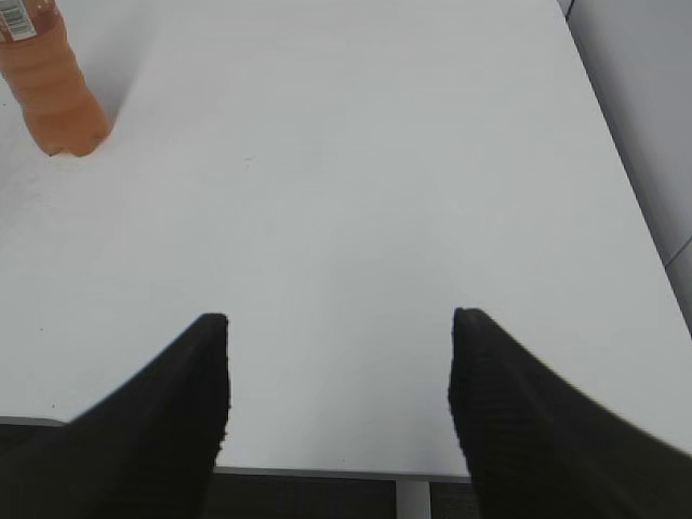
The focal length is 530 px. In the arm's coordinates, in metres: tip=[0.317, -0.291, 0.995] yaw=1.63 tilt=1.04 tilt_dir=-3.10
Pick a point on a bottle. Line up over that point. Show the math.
Bottle: at (66, 119)
Where the gripper would land: (323, 509)
Error right in the picture ≈ -0.203 m
Error up in the picture ≈ 0.273 m
Picture right, in the arm's axes = (cos(yaw), sin(yaw)) = (cos(1.63), sin(1.63)) = (-0.059, 0.998)
Picture up, in the arm's axes = (-sin(yaw), cos(yaw)) = (-0.998, -0.059)
Move = error right · picture right + error up · picture up = -0.203 · (-0.059, 0.998) + 0.273 · (-0.998, -0.059) = (-0.260, -0.219) m
New position = tip + move = (0.317, -0.291) + (-0.260, -0.219) = (0.057, -0.510) m
Length of the move = √((-0.260)² + (-0.219)²) = 0.340 m
Lined up before moving (within 0.02 m)? 0.340 ≥ 0.02, so no
